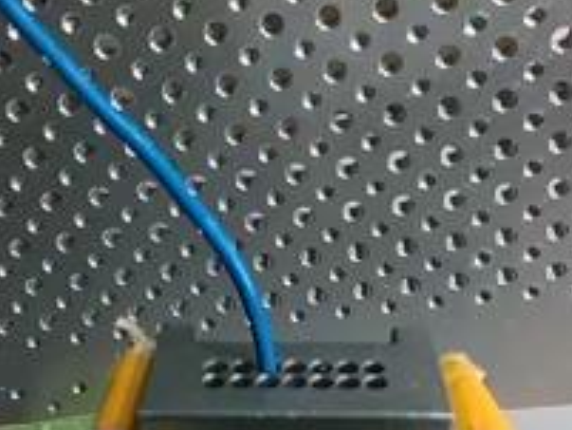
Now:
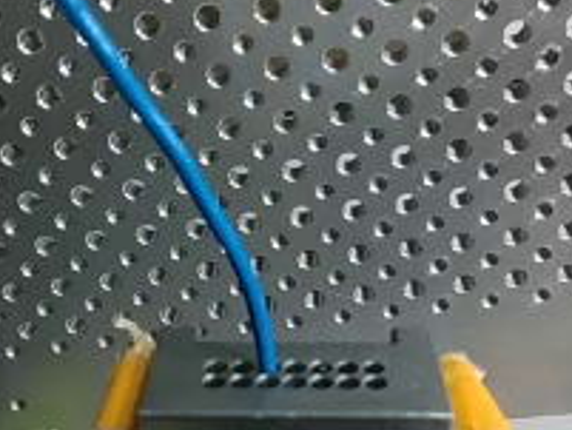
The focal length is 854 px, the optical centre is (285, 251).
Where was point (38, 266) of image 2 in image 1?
[104, 257]
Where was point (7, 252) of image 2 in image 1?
[75, 243]
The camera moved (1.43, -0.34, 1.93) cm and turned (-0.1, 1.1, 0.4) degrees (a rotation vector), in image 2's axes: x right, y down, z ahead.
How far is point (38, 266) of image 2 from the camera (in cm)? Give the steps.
Match in image 1: (104, 257)
Lens distortion: small
Without the rotation = (104, 257) rotated by (0.1, -1.1, -0.4) degrees = (87, 257)
Disparity in x = 87 − 38 = 49 px
Pixels from centre = 87 − 285 = -198 px
Depth = (focal length × move right − pixels from centre × move ahead) ÷ disparity = (854 × 1.43 − (-198) × 1.93) ÷ 49 = (1221.22 − (-382.14)) ÷ 49 = 1603.36 ÷ 49 = 32.7 cm
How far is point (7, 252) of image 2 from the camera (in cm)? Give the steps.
Match in image 1: (75, 243)
Lens distortion: small
Without the rotation = (75, 243) rotated by (0.1, -1.1, -0.4) degrees = (57, 243)
Disparity in x = 57 − 7 = 50 px
Pixels from centre = 57 − 285 = -228 px
Depth = (focal length × move right − pixels from centre × move ahead) ÷ disparity = (854 × 1.43 − (-228) × 1.93) ÷ 50 = (1221.22 − (-440.04)) ÷ 50 = 1661.26 ÷ 50 = 33.2 cm
